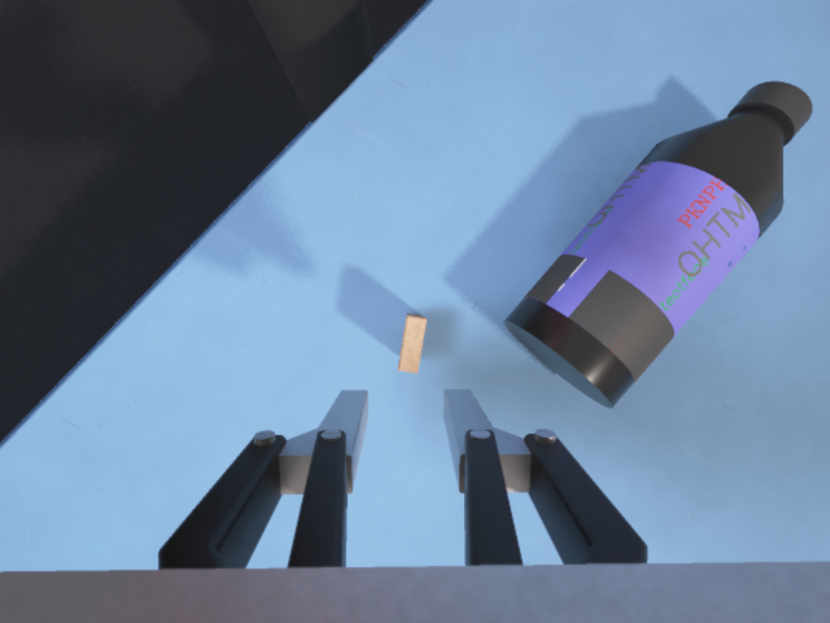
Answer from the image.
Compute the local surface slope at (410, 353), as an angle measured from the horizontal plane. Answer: around 0 deg
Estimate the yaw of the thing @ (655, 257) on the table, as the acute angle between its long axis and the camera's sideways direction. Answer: around 49 deg
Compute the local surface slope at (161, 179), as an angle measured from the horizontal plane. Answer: around 90 deg
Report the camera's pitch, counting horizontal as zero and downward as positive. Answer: around 89 deg
